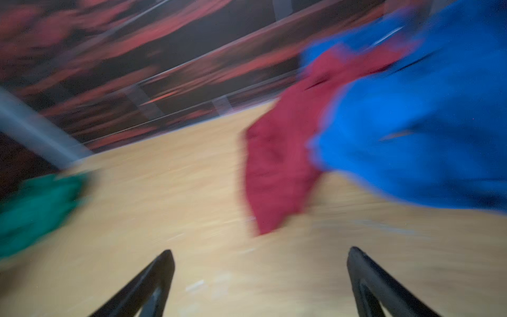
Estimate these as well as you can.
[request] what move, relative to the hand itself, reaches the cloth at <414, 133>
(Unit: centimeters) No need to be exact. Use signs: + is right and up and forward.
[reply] (18, 2, 12)
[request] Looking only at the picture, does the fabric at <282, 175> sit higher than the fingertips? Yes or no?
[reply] Yes
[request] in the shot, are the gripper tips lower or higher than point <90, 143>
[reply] Lower
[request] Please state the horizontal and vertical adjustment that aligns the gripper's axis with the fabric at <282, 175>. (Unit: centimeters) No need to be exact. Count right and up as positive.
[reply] (4, -5)
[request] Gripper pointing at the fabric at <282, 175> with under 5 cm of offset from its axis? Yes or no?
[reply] No
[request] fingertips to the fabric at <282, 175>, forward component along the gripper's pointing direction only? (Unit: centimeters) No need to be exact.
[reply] 15
